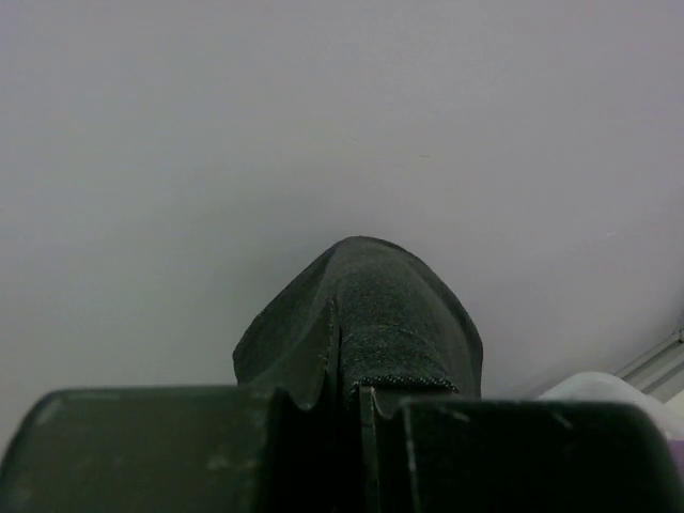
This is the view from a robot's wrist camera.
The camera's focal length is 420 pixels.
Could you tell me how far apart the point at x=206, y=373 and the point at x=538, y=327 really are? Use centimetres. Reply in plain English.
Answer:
37.0 centimeters
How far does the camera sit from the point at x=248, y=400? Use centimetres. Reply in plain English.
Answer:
Looks like 3.4 centimeters.
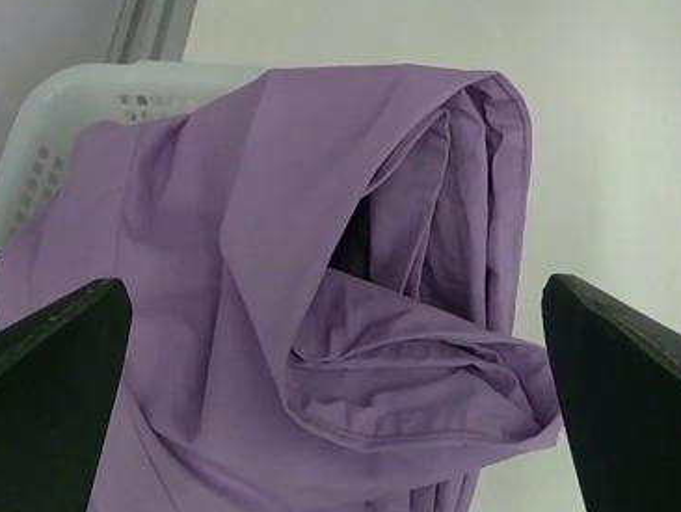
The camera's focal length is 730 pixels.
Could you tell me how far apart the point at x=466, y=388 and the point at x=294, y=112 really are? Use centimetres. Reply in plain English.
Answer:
13.0 centimeters
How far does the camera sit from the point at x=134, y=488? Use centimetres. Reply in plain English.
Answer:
Looks like 30.7 centimeters.
